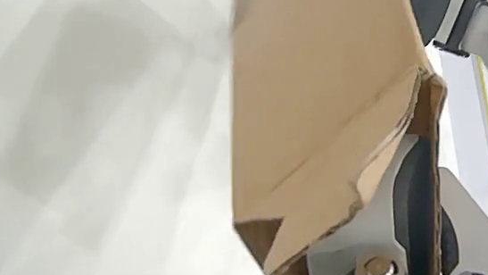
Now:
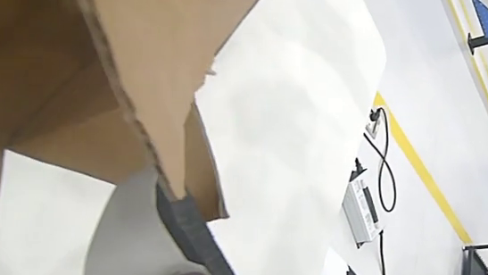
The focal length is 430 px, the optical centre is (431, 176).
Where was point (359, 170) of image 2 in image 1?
out of view
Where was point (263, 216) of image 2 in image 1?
out of view
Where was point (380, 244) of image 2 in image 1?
out of view
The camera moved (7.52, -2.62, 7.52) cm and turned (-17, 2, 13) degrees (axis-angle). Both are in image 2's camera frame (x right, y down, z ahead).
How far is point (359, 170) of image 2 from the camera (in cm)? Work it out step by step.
Same point in image 1: out of view, so can't triangulate
Depth: about 166.0 cm
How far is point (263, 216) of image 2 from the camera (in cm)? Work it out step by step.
Same point in image 1: out of view, so can't triangulate
Depth: about 39.8 cm
